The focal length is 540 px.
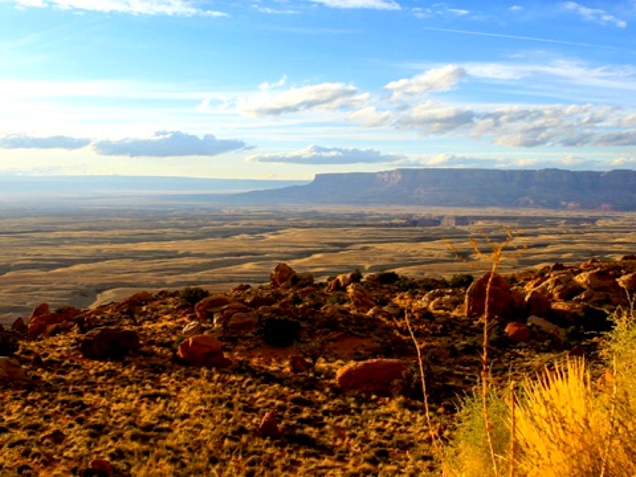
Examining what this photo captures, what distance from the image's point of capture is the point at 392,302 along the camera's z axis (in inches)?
962

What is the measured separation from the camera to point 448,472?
6.49 m

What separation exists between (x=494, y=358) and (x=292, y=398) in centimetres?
669

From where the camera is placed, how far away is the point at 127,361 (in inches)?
699

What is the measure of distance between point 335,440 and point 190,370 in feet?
20.6

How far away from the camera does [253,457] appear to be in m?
11.4

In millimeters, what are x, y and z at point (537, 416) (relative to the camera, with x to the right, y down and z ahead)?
(1983, 1614, 4756)

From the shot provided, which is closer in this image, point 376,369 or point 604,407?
point 604,407

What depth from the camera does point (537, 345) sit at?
1757 cm

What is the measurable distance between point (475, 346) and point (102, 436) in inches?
447

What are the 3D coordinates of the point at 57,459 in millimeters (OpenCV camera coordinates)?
(-5261, 4487, 11428)

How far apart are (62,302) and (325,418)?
46.6 metres

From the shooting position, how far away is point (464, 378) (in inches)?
612

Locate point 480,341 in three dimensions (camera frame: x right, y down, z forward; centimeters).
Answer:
(545, 345, 1779)

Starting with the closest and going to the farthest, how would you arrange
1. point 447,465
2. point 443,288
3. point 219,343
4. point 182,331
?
point 447,465 < point 219,343 < point 182,331 < point 443,288

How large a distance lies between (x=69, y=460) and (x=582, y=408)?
10.3m

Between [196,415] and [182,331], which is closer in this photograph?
[196,415]

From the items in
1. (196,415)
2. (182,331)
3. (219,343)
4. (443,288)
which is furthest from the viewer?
(443,288)

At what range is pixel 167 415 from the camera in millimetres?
13601

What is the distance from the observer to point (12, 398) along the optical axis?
1466cm

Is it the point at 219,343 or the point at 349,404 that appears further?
the point at 219,343

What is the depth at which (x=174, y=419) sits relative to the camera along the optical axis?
13.4 metres

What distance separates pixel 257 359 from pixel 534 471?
14042mm
